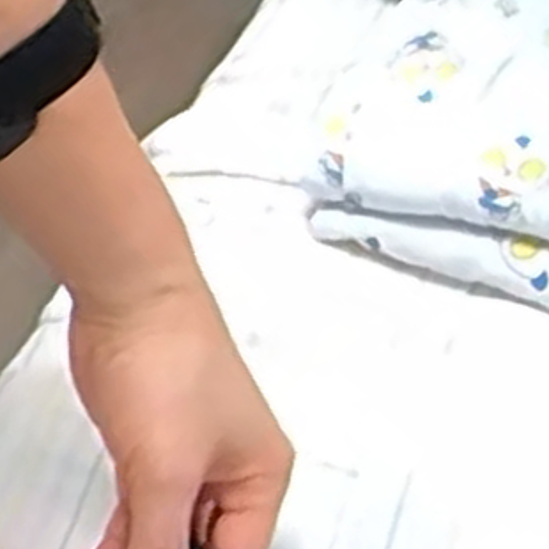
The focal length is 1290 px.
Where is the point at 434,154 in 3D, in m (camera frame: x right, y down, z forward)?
(0.070, -0.052, 0.569)

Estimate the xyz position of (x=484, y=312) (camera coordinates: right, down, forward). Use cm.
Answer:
(9.0, 1.6, 56.6)

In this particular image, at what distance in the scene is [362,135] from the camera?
0.584 meters

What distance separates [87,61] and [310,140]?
0.879 feet

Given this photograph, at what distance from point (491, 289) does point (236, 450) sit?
0.606 feet

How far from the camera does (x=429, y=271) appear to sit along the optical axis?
0.576m

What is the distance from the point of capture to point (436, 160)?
0.566 meters

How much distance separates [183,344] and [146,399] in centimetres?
2.2

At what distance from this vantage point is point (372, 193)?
566 millimetres

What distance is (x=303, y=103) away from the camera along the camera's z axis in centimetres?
64.8

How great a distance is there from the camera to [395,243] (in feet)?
1.893

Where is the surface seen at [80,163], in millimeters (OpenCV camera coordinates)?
(-60, -34, 394)

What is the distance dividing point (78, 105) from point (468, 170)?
0.730ft

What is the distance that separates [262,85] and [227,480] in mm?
289

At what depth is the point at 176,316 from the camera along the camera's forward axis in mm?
411

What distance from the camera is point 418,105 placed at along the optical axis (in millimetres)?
584

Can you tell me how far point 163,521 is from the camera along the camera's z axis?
410 mm
